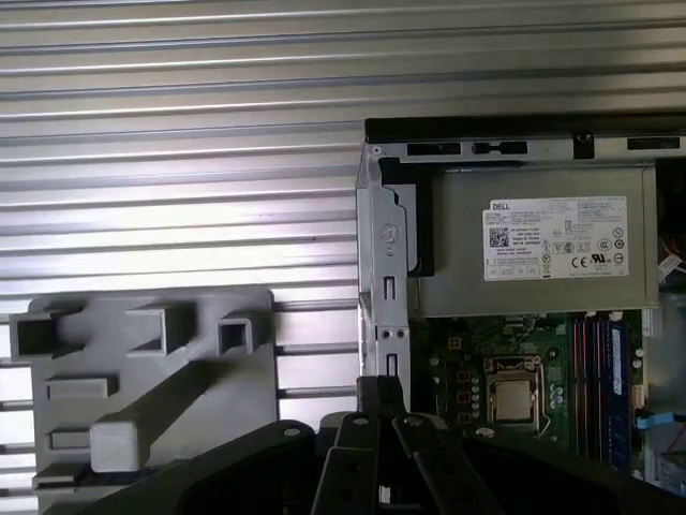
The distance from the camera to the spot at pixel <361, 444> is 4.0 in.
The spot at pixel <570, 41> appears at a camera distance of 14.5 in.
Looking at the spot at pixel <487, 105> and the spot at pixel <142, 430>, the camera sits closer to the spot at pixel <142, 430>.
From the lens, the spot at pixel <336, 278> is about 14.9 in away.
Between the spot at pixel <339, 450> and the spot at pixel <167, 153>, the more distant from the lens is the spot at pixel <167, 153>.
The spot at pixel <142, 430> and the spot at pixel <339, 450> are 7.7 in apart.
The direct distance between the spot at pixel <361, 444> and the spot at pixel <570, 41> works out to 16.0 in.
